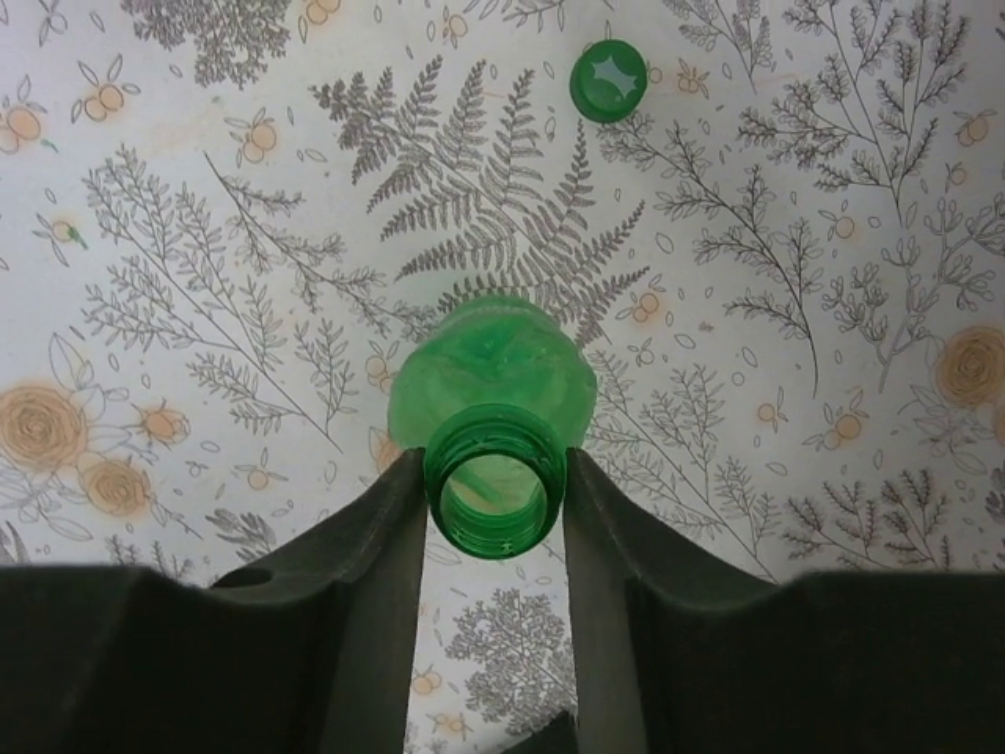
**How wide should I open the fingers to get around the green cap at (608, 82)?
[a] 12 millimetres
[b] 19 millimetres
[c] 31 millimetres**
c

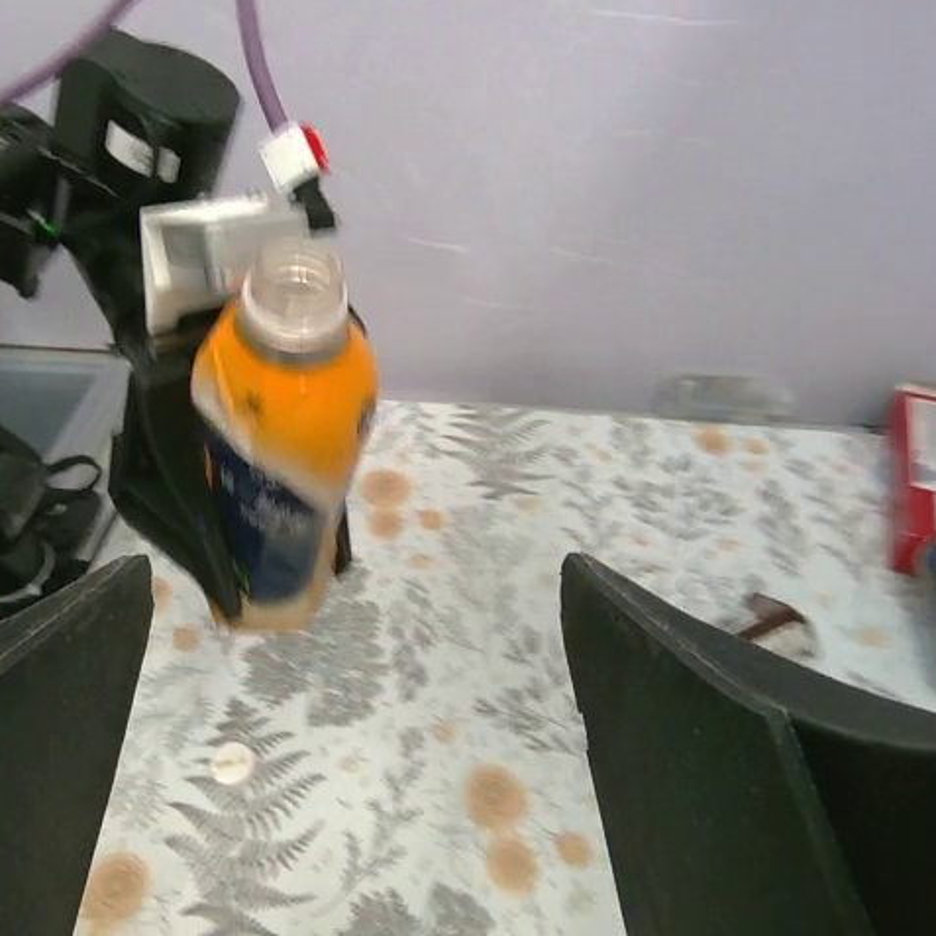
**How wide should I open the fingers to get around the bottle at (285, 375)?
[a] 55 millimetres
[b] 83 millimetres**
a

